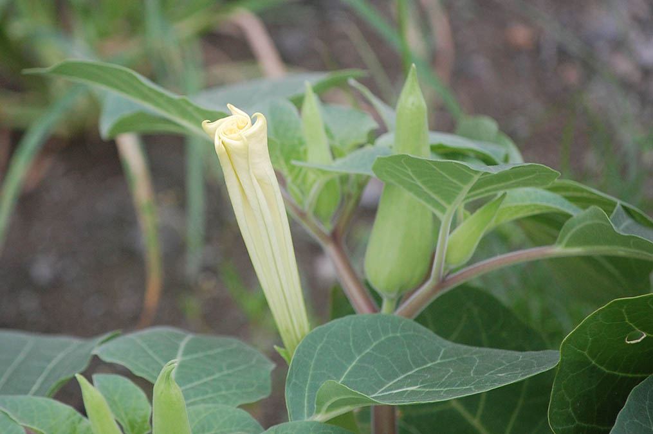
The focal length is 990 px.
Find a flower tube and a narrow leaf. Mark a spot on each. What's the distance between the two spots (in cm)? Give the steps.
Flower tube: at (260, 218), depth ~ 40.0 cm
Narrow leaf: at (135, 91), depth ~ 46.7 cm
Offset across the image ~ 8.8 cm
Depth offset = 46.7 - 40.0 = 6.7 cm
Straight-line distance = sqrt(offset across the image**2 + depth offset**2) = sqrt(8.8**2 + 6.7**2) = 11.1 cm
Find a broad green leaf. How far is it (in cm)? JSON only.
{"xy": [394, 366], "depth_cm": 40.6}
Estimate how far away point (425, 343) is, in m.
0.41
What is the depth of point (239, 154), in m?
0.38
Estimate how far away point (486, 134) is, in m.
0.53
